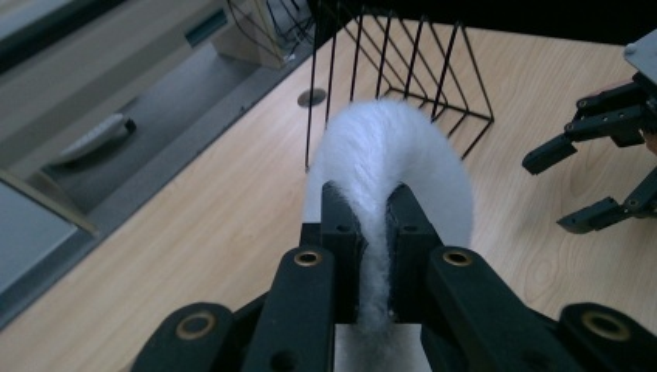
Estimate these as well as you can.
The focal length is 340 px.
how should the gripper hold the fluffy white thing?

Gently, without tugging the fibers

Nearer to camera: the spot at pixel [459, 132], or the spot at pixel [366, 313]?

spot at pixel [366, 313]

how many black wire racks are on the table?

There is one black wire rack.

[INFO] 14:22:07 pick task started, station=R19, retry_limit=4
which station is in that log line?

The station is R19.

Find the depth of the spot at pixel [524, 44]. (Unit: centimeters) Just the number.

49.3

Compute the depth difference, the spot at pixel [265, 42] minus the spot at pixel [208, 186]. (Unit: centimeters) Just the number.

119.9

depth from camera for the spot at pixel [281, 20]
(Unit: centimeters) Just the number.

205.8

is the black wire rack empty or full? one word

Empty

